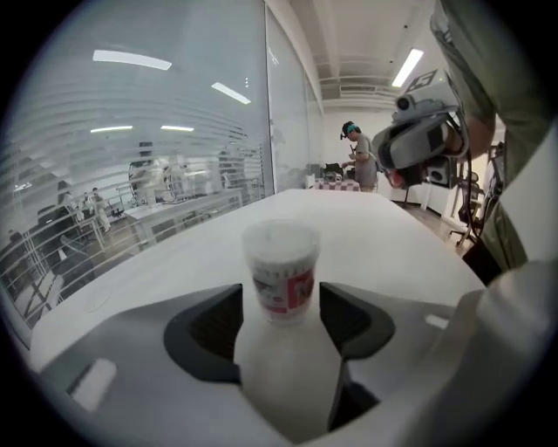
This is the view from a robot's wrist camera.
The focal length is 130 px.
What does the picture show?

A gripper's two dark-tipped fingers are on either side of a small whitish cup-like container with red markings on a long white table, in a bright room with a glass partition and a person in the background.

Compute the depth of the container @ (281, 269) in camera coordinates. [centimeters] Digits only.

6.8

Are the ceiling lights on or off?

The ceiling lights are on.

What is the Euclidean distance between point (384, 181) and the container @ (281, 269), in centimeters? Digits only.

417.5

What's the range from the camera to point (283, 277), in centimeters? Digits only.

7.0

